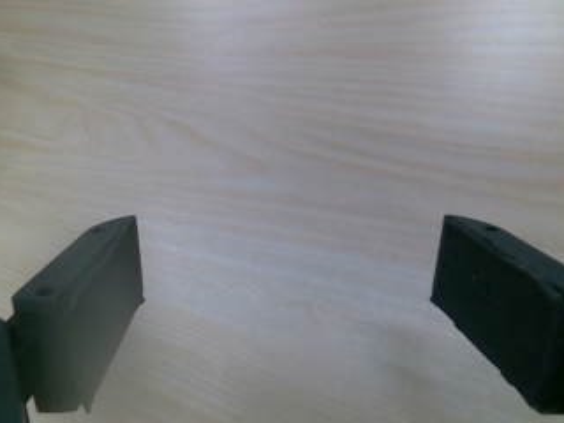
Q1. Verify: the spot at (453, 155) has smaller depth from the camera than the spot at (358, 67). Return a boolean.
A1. true

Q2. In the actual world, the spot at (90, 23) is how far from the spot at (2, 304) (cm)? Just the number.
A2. 20.8

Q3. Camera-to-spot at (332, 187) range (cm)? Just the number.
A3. 17.5

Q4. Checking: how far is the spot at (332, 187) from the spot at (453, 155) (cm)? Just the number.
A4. 5.5

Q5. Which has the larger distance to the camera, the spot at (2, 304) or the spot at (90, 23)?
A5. spot at (90, 23)

